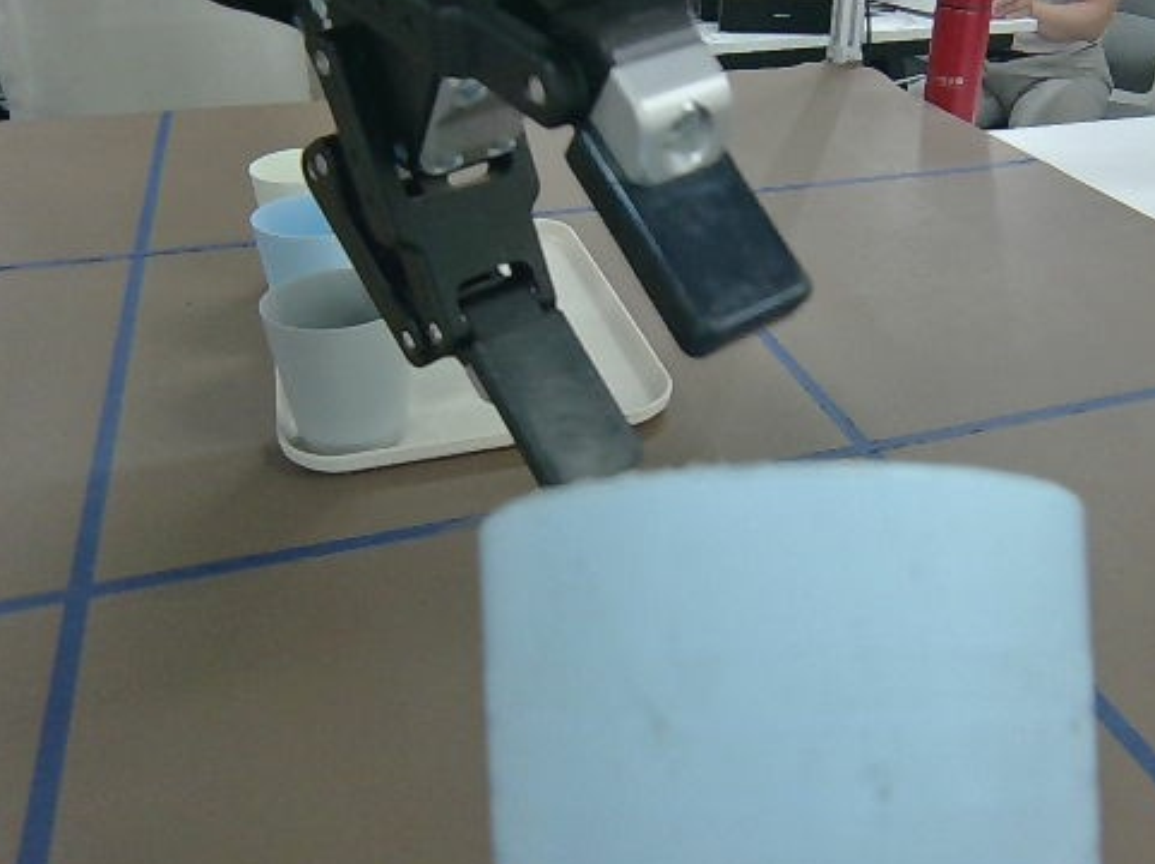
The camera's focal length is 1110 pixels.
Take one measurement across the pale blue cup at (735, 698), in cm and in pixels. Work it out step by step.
Actual size ≈ 6.4 cm
Edge pixels: (486, 698), (1093, 698)
Size in the image = 1093 - 486 = 607 px
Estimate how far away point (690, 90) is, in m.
0.195
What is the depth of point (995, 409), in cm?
65.9
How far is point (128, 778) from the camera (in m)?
0.412
